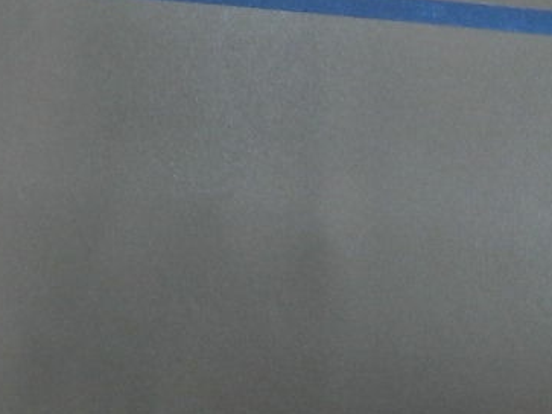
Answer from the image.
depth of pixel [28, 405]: 0.203 meters
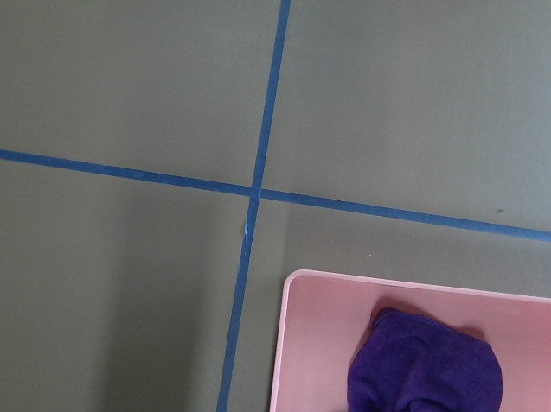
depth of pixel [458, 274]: 0.417 meters
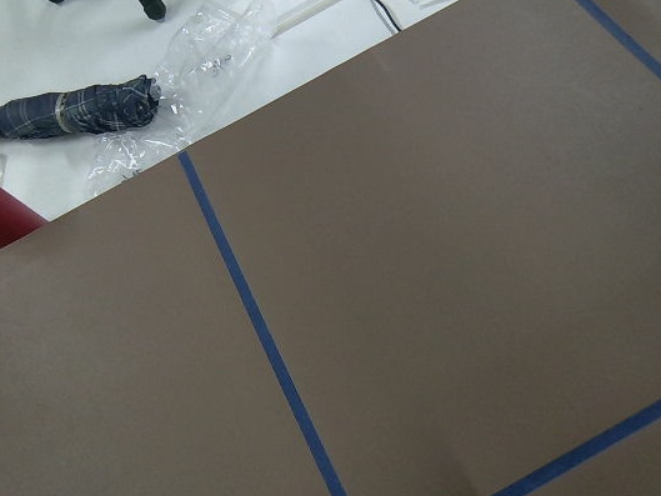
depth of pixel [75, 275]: 0.534 meters
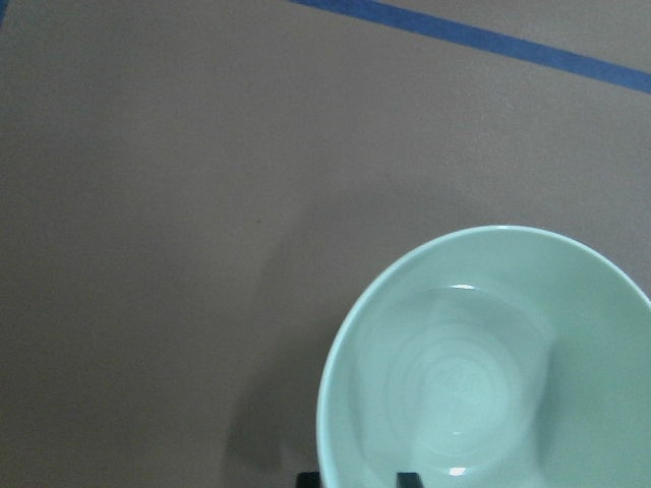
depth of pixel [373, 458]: 0.183 meters
